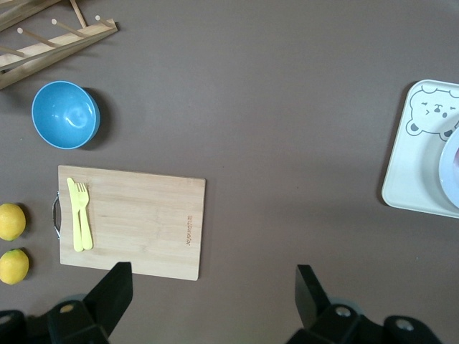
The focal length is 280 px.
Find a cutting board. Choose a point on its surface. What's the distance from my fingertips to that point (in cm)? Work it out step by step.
Where the fingertips would meet: pixel (214, 280), depth ≈ 16.4 cm
Cutting board: pixel (143, 223), depth ≈ 61.9 cm
Ahead = object depth - fingertip depth = 61.9 - 16.4 = 45.5 cm
Right of the fingertips ≈ -18.6 cm
Down from the fingertips ≈ 4.5 cm
Total distance = √(ahead² + right² + down²) = √(45.5² + (-18.6)² + 4.5²) = 49.4 cm
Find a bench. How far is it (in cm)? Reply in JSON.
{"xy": [287, 157], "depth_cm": 59.3}
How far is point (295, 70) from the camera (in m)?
0.564
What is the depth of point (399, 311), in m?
0.634
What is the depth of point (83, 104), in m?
0.577
